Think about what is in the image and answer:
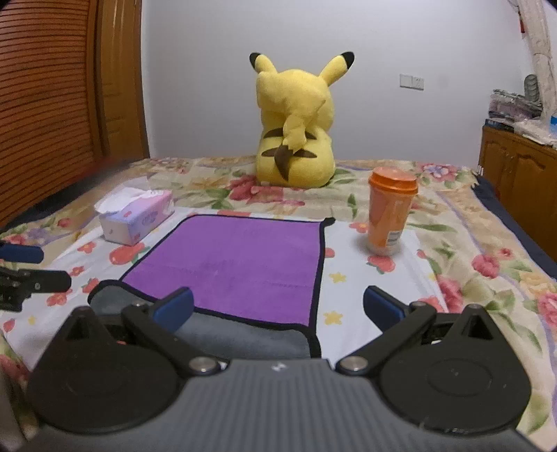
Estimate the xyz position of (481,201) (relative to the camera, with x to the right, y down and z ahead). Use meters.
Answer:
(0.674, -0.089, 0.663)

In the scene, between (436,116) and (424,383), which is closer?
(424,383)

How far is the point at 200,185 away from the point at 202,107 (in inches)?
45.95

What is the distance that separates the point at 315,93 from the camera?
0.61m

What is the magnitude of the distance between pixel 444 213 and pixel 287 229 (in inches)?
17.16

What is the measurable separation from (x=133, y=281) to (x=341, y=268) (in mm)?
318

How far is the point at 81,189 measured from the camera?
68.2cm

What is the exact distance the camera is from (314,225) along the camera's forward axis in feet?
1.62

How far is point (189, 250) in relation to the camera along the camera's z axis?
0.42m

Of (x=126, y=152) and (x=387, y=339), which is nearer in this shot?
(x=387, y=339)

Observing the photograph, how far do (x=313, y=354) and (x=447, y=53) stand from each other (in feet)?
6.27

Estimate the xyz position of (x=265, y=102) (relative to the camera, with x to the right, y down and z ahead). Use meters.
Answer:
(-0.041, -0.342, 0.648)

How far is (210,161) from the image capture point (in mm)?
1011

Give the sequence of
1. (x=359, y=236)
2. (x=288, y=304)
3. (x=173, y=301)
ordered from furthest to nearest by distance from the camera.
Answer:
(x=359, y=236)
(x=288, y=304)
(x=173, y=301)

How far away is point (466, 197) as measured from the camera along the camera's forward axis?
68.5 cm

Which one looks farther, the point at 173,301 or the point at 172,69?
the point at 172,69

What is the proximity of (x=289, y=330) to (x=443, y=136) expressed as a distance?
5.832 feet

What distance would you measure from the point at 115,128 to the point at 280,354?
6.186ft

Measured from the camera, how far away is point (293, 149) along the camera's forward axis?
0.66 metres

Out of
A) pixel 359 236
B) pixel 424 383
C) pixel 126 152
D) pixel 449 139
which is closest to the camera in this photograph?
pixel 424 383

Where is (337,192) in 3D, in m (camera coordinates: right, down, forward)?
(0.159, -0.096, 0.695)

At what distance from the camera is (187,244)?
438 mm

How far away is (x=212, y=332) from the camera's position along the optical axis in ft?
0.83
